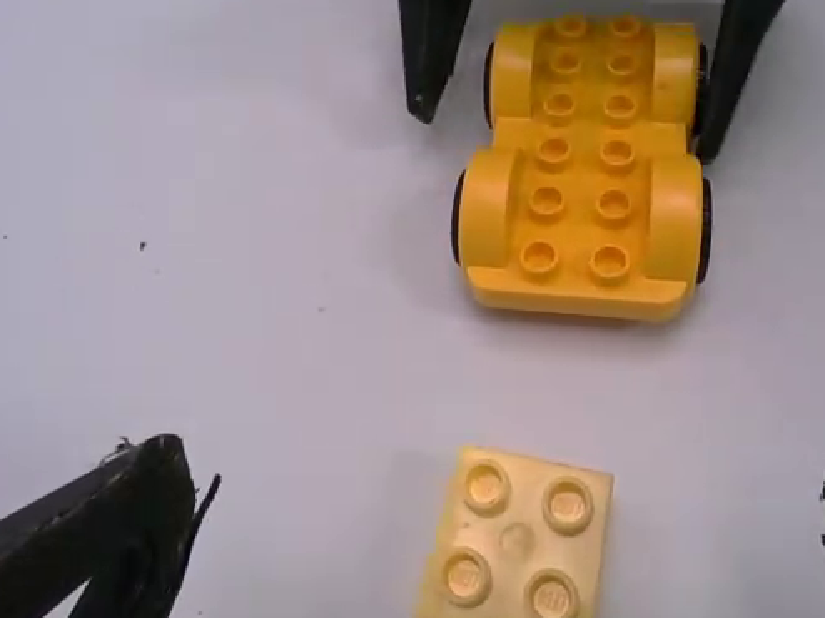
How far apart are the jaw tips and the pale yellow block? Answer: approx. 3.6 cm
